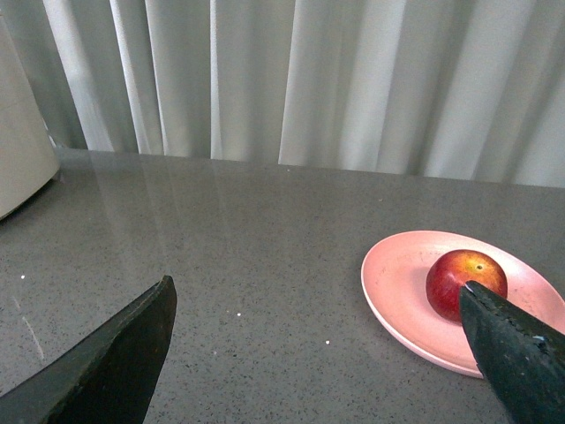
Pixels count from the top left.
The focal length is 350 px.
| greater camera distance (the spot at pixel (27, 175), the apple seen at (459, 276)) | the spot at pixel (27, 175) |
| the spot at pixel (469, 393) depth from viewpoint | 0.324 m |
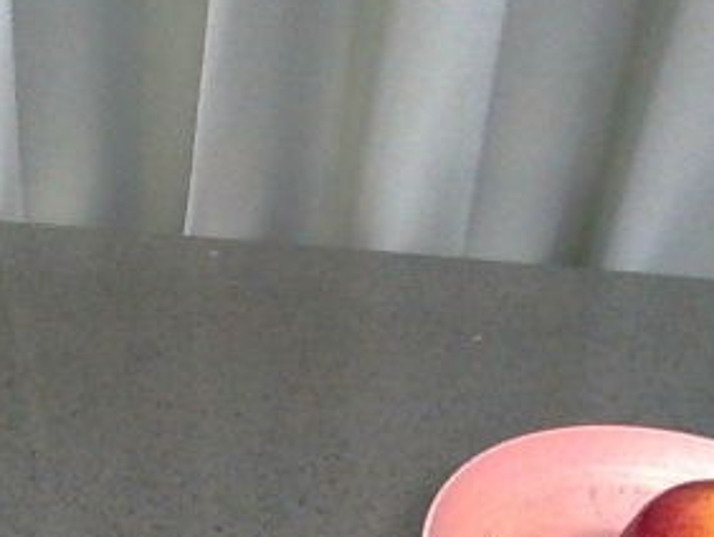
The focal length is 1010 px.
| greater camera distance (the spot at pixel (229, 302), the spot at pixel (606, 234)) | the spot at pixel (606, 234) |
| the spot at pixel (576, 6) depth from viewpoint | 0.681 m |
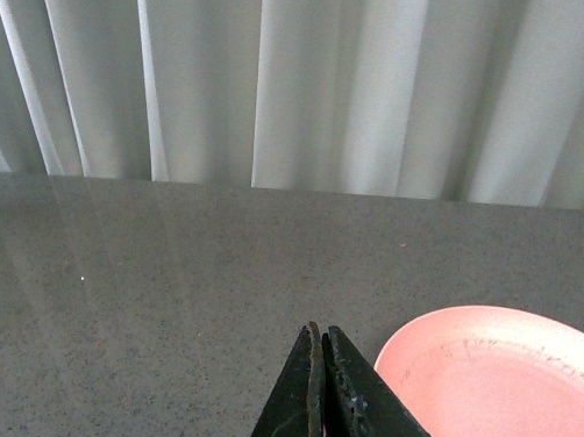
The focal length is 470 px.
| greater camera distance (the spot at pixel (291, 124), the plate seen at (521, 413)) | the spot at pixel (291, 124) |
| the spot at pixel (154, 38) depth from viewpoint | 0.563 m |
